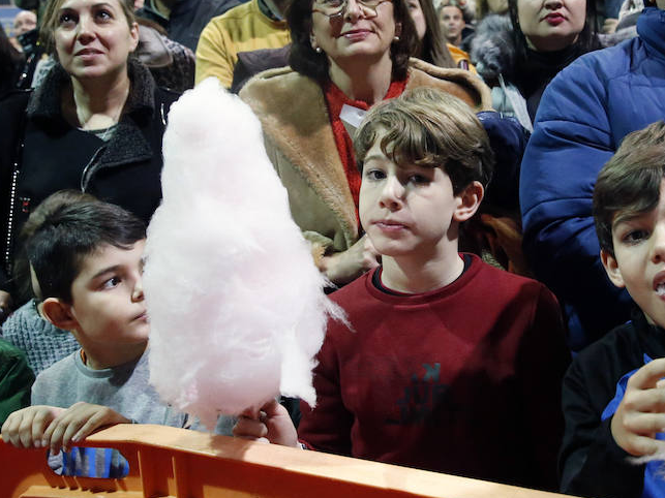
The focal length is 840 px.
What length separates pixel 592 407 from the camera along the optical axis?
1260 millimetres

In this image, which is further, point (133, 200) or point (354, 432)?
point (133, 200)

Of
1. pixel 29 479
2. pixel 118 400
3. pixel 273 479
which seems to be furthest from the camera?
pixel 118 400

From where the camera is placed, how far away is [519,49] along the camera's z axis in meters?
2.42

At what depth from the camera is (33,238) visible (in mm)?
1825

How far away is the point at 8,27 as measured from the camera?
30.7ft

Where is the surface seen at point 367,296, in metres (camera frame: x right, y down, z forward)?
(0.07, 0.09, 1.65)

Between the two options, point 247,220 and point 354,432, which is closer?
point 247,220

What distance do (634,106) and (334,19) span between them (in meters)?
0.75

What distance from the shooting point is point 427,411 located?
153cm

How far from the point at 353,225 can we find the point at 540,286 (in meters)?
0.54

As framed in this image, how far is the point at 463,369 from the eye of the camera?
60.0 inches

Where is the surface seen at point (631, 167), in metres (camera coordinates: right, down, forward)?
(0.45, -0.12, 1.22)

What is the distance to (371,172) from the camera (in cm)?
160

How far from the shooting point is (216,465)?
4.02 feet

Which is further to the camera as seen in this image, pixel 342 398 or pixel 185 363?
pixel 342 398

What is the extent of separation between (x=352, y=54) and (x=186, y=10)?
1998mm

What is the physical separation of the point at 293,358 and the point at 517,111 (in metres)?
1.38

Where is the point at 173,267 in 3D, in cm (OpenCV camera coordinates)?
(-21, 2, 119)

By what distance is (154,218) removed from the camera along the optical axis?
1272 millimetres

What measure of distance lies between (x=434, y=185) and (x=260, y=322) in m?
0.53

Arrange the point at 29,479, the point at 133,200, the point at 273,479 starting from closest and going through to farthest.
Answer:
1. the point at 273,479
2. the point at 29,479
3. the point at 133,200

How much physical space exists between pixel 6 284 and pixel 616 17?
8.91ft
